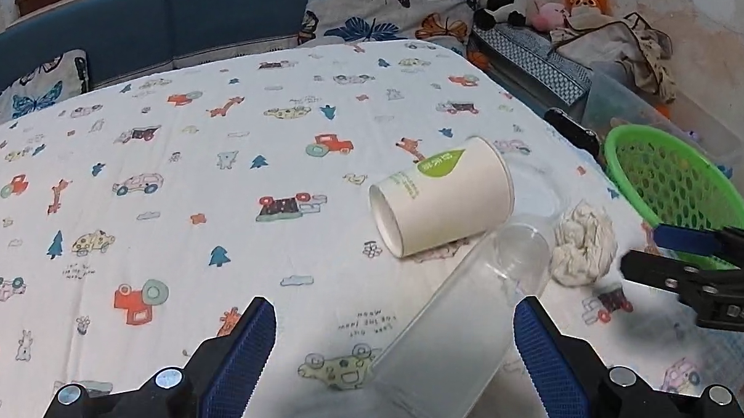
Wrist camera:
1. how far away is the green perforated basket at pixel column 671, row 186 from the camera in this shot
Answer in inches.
About 19 inches.
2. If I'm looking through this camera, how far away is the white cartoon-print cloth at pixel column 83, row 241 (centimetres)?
About 24 centimetres.
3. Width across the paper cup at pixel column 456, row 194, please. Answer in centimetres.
About 6 centimetres.
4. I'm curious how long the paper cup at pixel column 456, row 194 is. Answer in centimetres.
About 10 centimetres.
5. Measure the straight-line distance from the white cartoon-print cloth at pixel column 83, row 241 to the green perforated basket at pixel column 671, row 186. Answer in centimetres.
About 75 centimetres.
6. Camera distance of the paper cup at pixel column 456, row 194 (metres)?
About 0.24 metres.
